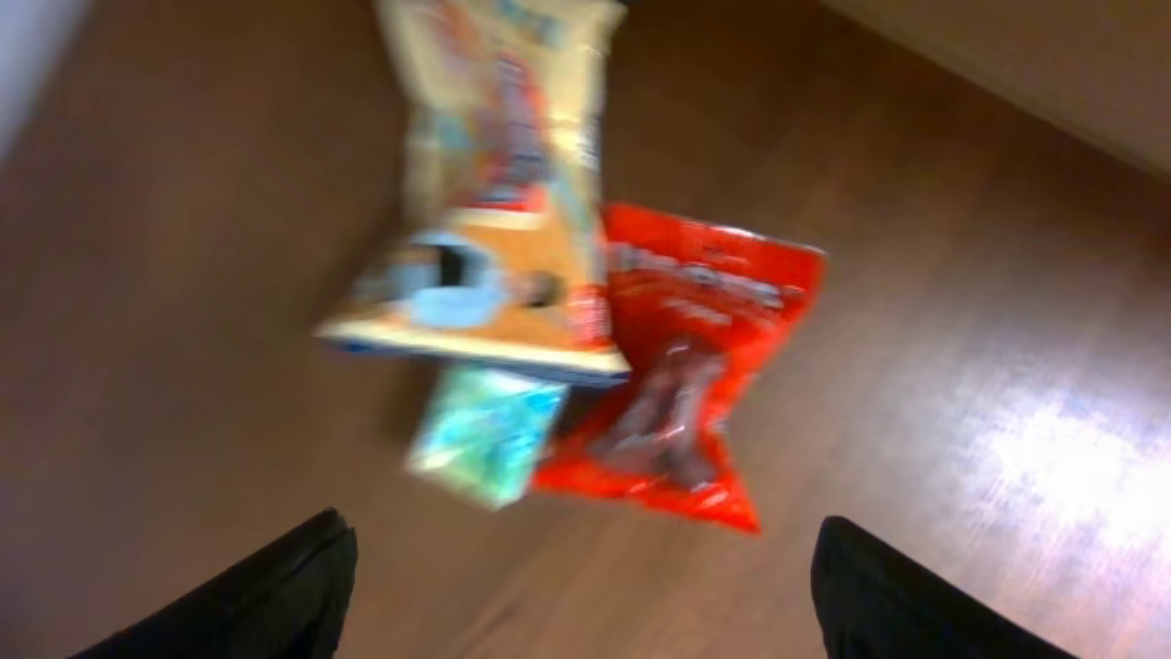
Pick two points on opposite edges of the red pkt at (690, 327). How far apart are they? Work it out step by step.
Physical size ≈ 15.4 cm
Opposite edges: (646, 506), (716, 225)
Size in the image = sqrt((716 - 646)^2 + (506 - 225)^2) = 290 px
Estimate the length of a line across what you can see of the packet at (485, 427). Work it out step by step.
Physical size ≈ 5.9 cm
Opposite edges: (432, 405), (539, 451)
Size in the image = sqrt((539 - 432)^2 + (451 - 405)^2) = 116 px
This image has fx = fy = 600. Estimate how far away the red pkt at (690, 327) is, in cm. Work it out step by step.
Depth = focal length * physical size / size in the image = 600 * 15.4 / 290 = 31.9 cm
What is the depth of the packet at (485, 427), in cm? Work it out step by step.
Depth = focal length * physical size / size in the image = 600 * 5.9 / 116 = 30.5 cm
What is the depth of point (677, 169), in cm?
33.8
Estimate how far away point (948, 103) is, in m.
0.327
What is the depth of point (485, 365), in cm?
28.1
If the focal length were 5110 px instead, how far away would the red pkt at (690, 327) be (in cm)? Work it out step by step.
Depth = focal length * physical size / size in the image = 5110 * 15.4 / 290 = 271.4 cm
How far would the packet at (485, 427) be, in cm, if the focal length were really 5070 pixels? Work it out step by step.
Depth = focal length * physical size / size in the image = 5070 * 5.9 / 116 = 257.9 cm
